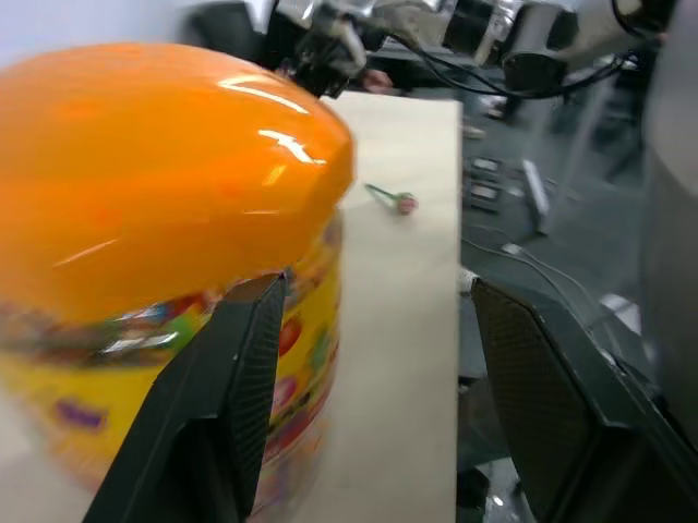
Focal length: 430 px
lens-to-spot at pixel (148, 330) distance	4.3 inches
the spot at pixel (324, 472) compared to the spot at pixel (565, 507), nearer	the spot at pixel (565, 507)
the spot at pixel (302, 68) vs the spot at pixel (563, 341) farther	the spot at pixel (302, 68)
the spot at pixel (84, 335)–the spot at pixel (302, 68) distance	13.7 inches
